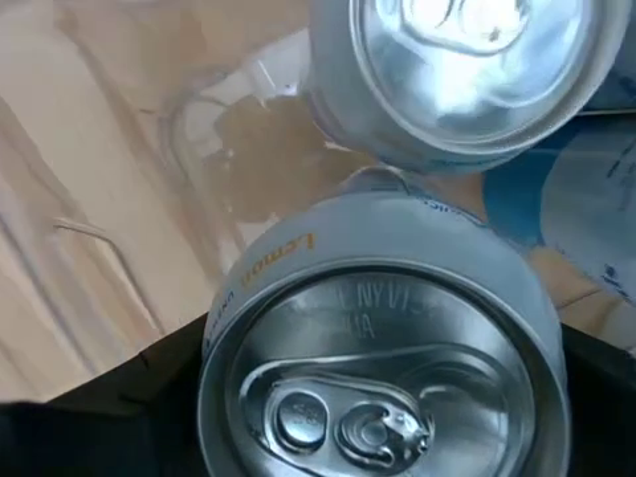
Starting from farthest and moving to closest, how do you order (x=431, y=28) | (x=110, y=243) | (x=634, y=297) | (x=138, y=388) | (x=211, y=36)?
1. (x=110, y=243)
2. (x=211, y=36)
3. (x=634, y=297)
4. (x=431, y=28)
5. (x=138, y=388)

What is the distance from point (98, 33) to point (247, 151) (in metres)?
0.082

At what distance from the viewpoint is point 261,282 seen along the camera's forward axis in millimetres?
69

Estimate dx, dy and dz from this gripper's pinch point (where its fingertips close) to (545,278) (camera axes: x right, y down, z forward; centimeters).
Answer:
(11.3, 0.3, 12.6)

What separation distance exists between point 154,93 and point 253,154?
53 millimetres

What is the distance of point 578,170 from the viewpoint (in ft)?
0.457

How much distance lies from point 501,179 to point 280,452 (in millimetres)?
160

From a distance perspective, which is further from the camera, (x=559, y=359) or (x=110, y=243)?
(x=110, y=243)

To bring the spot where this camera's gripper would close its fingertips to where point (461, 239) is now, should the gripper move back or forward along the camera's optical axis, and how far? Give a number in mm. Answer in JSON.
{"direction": "back", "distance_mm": 38}

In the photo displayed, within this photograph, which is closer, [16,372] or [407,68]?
[407,68]

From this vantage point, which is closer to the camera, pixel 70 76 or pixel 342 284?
pixel 342 284

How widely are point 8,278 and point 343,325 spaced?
0.219 meters

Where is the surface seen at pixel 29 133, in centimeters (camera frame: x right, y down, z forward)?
(-13.3, -4.9, 20.1)

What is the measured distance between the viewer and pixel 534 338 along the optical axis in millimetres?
65

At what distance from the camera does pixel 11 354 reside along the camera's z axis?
227 mm

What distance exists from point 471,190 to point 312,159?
0.276ft

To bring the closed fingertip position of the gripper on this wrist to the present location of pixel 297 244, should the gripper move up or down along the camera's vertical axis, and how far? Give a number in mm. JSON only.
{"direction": "up", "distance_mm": 18}

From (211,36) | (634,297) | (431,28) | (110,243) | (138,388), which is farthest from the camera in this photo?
(110,243)

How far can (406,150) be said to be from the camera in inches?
3.84

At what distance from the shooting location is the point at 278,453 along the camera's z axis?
68 millimetres

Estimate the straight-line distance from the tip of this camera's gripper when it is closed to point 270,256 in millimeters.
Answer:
45

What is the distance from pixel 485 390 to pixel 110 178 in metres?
0.198

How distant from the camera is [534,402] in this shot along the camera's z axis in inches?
2.60

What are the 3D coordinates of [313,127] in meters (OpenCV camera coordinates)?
(-0.002, -0.054, 0.208)

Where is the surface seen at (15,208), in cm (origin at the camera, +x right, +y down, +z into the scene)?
(-14.5, -1.4, 20.9)

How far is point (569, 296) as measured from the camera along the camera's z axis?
240mm

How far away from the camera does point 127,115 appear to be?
0.202 m
